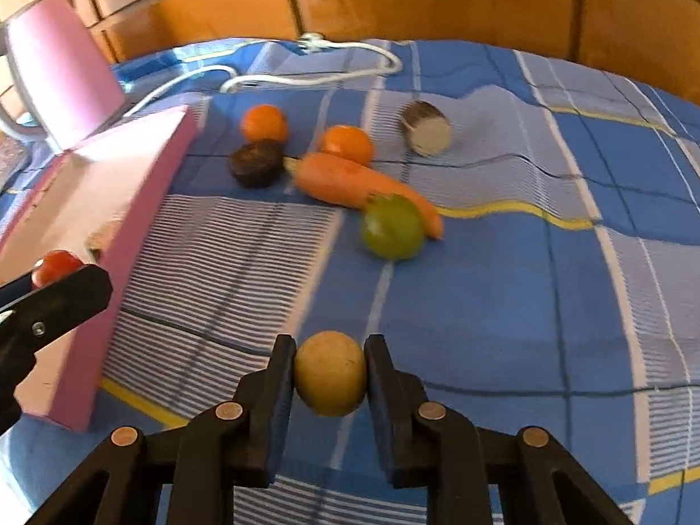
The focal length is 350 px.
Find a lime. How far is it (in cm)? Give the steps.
Pixel: (391, 225)
Edge pixels: (393, 194), (393, 260)
Apparent span = 260 − 194 = 66 px
Real span ≈ 3.3 cm
Depth = focal length × real span / apparent span = 350 × 3.3 / 66 = 17.5 cm
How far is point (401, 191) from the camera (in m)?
0.19
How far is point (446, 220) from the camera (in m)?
0.19
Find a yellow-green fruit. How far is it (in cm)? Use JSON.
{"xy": [328, 368], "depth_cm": 10.1}
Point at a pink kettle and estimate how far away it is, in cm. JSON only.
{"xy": [64, 79], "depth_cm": 31.6}
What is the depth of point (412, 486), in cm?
6.4
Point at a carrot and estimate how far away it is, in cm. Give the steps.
Pixel: (325, 177)
Edge pixels: (359, 209), (373, 170)
Apparent span = √((373 − 359)² + (209 − 170)²) = 41 px
Real span ≈ 2.4 cm
Depth = focal length × real span / apparent span = 350 × 2.4 / 41 = 20.5 cm
